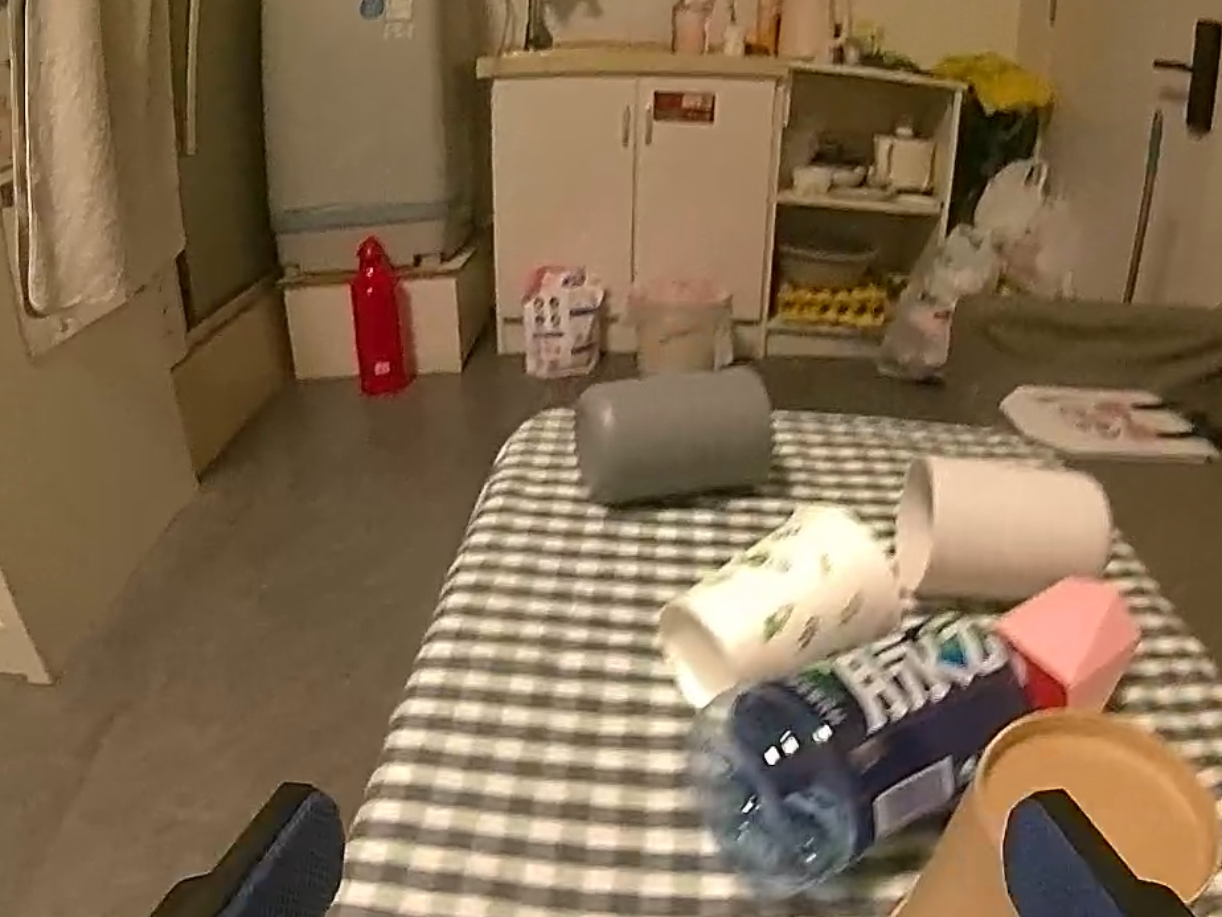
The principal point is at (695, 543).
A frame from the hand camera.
1. Relative to the camera, where is the blue bottle? Axes are x forward, y left, z up; units are centimeters.
(22.8, -4.2, -5.8)
